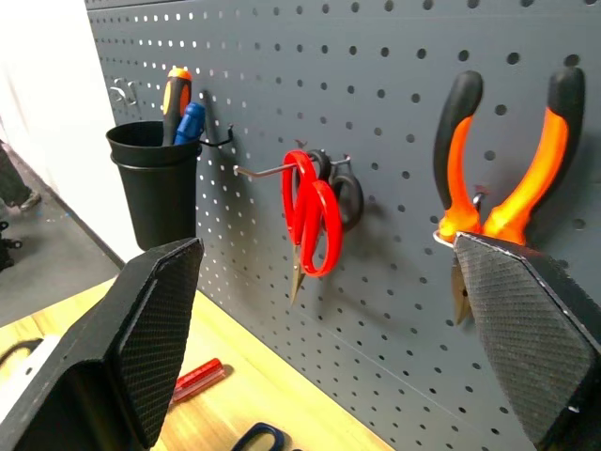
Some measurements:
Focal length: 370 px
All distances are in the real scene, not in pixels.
How far is the point at [173, 38] to the point at [492, 355]? -> 41.2 cm
How far is the point at [570, 113] from where the picture was taken? -> 14.5 cm
From this vantage point, how far off is the point at [173, 38]? -> 38.4 cm
